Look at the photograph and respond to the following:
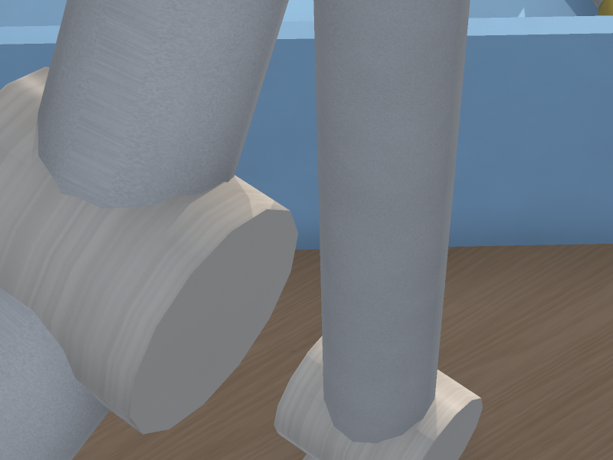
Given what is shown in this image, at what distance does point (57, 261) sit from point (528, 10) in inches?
26.22

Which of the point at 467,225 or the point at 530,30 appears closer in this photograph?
the point at 530,30

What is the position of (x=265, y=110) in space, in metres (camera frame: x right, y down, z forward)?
(-0.019, -0.054, 0.839)

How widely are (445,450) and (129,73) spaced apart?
0.40 metres

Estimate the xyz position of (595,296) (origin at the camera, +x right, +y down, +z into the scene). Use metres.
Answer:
(0.144, 0.033, 0.924)

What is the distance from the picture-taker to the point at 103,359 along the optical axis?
38.8cm

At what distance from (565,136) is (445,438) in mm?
189

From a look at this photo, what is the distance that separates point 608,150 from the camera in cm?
87.1

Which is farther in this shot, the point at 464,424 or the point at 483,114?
the point at 483,114

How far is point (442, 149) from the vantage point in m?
0.57

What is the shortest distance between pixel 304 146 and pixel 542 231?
0.14 m

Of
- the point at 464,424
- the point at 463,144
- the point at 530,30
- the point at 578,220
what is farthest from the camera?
the point at 578,220

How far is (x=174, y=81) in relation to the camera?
37.7 cm

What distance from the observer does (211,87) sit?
14.98 inches

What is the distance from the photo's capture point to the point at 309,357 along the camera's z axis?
74.2cm

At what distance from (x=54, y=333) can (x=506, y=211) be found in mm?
542

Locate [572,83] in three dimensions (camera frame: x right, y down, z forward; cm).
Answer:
(11.9, -6.5, 82.7)

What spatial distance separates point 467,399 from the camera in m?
0.74

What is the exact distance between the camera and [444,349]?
2.978 ft

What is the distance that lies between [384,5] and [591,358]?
44.3 centimetres

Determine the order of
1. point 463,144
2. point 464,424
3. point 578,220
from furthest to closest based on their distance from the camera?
point 578,220 → point 463,144 → point 464,424

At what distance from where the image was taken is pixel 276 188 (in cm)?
89.3
